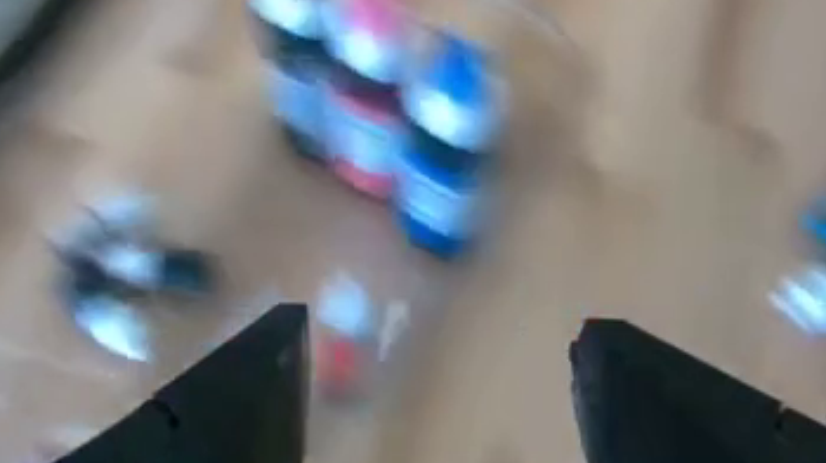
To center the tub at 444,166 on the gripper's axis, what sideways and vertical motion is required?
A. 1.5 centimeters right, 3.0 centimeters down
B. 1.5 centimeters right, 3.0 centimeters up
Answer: A
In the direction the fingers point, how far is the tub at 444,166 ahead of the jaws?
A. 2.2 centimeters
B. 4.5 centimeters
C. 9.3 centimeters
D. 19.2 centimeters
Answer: D
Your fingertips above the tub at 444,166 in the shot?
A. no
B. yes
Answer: A
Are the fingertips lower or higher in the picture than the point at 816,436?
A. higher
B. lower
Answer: A
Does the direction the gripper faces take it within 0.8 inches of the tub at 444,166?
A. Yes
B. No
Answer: B
